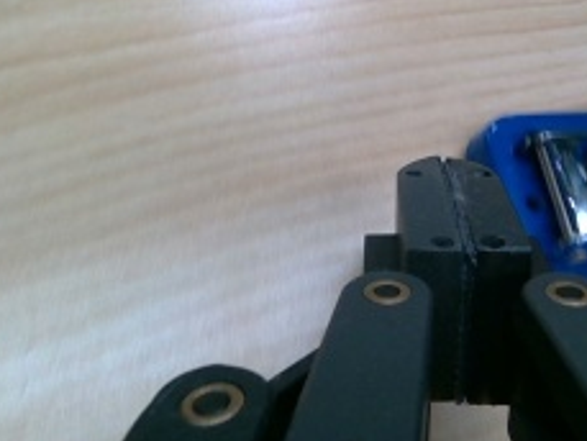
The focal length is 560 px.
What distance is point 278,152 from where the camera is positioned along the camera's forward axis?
12.3 centimetres

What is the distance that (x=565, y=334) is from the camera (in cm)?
5.8

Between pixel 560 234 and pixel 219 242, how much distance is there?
0.218 ft

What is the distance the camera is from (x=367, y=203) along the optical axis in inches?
4.66

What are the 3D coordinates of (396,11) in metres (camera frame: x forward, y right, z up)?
(0.146, 0.028, 0.057)

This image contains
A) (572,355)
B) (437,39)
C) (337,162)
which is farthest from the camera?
(437,39)

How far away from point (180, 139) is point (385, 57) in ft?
0.180

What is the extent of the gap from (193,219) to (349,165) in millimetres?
35

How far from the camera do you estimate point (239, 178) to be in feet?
0.391

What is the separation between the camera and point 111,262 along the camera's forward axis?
0.109 meters

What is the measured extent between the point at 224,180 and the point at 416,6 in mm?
76

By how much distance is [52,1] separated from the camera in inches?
5.41

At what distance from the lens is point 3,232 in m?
0.111

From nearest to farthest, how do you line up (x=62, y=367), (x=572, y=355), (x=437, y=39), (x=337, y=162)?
(x=572, y=355), (x=62, y=367), (x=337, y=162), (x=437, y=39)

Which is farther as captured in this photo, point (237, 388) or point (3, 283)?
point (3, 283)

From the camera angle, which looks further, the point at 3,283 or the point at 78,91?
the point at 78,91

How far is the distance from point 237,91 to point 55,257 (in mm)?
51

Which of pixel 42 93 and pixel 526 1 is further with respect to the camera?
pixel 526 1

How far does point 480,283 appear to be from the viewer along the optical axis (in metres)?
0.071

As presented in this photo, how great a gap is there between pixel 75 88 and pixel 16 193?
0.027 m

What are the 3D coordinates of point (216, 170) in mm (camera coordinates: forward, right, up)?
(120, -15, 10)

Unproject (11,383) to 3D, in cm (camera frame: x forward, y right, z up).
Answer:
(9.9, -4.4, -2.6)

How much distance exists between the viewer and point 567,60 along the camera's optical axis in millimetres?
143
